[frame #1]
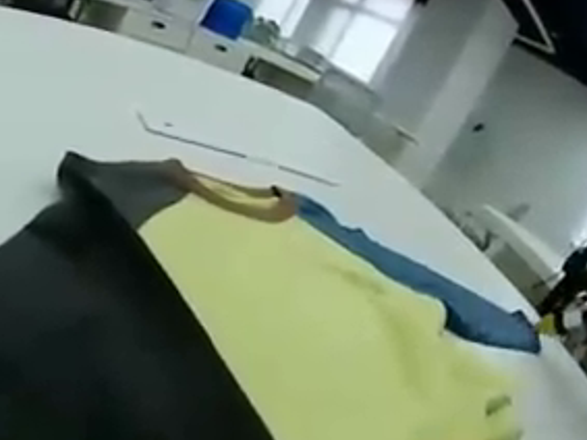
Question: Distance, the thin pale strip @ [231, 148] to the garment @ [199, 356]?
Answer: 38.0 cm.

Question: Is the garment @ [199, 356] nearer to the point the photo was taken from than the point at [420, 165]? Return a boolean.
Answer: True

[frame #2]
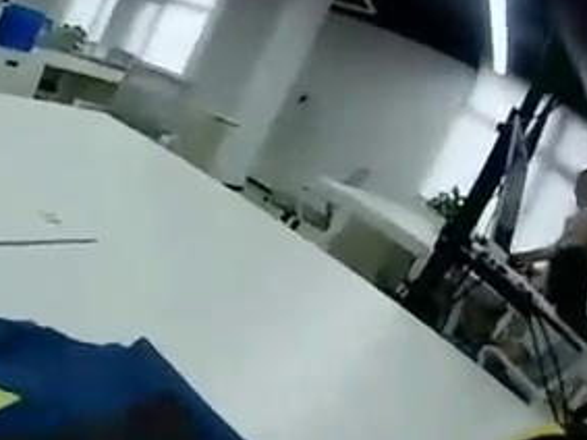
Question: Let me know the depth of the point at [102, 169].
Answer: 58.3 cm.

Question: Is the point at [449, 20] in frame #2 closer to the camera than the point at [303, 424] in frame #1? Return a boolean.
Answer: False

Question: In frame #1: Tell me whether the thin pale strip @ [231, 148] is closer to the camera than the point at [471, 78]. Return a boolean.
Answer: True

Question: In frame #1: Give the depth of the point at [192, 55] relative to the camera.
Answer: 232.9 cm.

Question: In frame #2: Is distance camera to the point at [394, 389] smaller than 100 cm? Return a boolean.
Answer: True

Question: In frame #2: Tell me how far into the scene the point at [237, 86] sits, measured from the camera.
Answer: 420.6 cm.

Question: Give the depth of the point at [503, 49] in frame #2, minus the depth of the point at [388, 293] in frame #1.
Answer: 322.9 cm.

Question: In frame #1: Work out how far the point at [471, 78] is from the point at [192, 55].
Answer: 332.2 cm.

